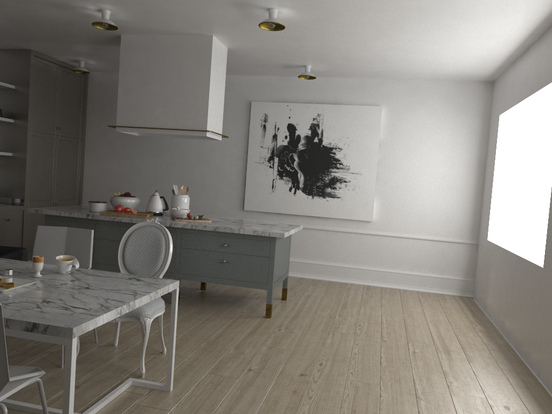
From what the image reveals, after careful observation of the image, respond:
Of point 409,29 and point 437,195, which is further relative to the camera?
point 437,195

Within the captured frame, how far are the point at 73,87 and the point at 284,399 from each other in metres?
5.08

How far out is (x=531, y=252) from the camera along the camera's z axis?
4004 millimetres

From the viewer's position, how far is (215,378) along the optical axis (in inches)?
106

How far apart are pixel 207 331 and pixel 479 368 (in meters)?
1.87

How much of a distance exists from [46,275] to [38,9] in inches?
101

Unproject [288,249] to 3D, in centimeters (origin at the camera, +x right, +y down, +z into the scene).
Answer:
(12, 40, 447)

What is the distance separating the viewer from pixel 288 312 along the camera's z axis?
4153mm

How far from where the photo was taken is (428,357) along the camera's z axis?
10.8ft

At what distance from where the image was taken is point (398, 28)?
370 cm

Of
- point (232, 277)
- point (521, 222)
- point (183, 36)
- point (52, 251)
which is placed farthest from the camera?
point (521, 222)

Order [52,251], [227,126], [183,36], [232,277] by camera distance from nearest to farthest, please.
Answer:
[52,251] → [232,277] → [183,36] → [227,126]

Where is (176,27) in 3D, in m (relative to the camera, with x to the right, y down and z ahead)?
(-0.85, -1.53, 4.08)

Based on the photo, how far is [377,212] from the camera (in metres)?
5.53

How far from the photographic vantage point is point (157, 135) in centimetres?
480

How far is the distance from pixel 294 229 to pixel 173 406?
2.10 m

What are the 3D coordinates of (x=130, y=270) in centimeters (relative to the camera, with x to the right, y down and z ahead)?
(-91, 40, 298)

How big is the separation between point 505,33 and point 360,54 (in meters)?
1.29

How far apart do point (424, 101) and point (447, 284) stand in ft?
6.81

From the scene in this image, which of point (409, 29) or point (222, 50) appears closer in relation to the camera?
point (409, 29)

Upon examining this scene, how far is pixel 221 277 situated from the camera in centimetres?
401

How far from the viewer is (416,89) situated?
5381 millimetres

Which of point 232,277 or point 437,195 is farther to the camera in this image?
point 437,195
